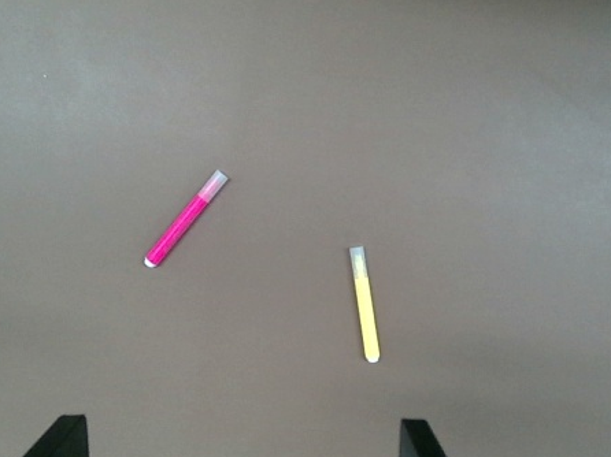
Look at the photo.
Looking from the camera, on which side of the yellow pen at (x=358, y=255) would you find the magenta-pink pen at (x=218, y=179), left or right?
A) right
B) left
B
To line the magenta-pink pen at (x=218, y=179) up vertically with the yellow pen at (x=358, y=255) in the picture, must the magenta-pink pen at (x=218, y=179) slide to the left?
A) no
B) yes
A
